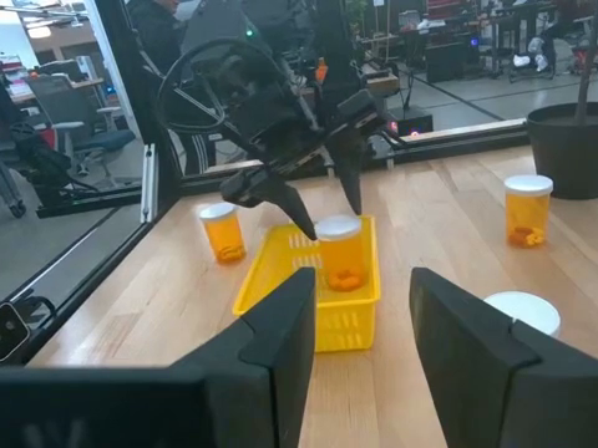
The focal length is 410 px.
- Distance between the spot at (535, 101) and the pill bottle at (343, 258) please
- About 141 inches.
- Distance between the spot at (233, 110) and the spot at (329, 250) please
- About 6 inches.
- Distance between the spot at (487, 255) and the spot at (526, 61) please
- About 177 inches.
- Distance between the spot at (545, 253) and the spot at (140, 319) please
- About 17 inches.
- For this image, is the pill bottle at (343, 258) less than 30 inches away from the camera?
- Yep.
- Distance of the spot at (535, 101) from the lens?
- About 127 inches.
